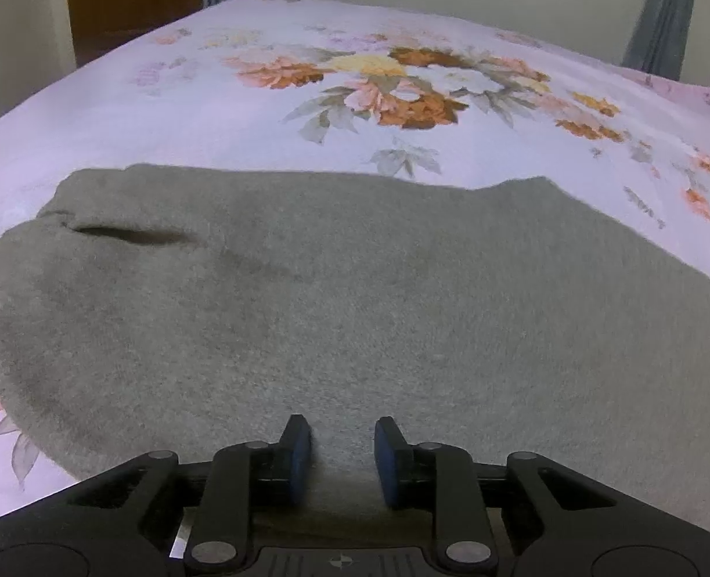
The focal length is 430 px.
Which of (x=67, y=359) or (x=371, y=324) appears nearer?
(x=67, y=359)

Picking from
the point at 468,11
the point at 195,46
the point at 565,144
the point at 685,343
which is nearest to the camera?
the point at 685,343

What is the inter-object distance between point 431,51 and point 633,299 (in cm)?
55.9

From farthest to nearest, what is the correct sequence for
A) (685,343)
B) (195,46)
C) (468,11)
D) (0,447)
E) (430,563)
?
(468,11) → (195,46) → (685,343) → (0,447) → (430,563)

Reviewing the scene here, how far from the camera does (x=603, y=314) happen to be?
0.216m

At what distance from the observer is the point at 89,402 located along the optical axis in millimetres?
142

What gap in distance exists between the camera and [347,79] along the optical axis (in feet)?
1.514

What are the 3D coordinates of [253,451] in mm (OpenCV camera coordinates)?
(-24, 39, 97)

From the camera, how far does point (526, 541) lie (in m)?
0.069

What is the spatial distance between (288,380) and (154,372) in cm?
5.5

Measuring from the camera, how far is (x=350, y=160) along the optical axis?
1.085ft

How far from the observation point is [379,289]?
0.204 m

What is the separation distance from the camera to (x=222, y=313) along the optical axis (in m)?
0.181

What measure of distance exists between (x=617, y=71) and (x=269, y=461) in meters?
1.273

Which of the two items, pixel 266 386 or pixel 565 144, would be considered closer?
pixel 266 386

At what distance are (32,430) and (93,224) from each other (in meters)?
0.101

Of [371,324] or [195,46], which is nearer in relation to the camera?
[371,324]

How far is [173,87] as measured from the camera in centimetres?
42.4

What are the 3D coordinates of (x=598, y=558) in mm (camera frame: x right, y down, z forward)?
(40, 42, 51)

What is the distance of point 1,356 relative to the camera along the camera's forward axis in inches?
5.05

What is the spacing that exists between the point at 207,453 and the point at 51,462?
7.8 centimetres

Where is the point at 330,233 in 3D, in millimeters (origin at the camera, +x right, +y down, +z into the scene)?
(-12, -27, 216)

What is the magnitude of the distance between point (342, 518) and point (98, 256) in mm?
154
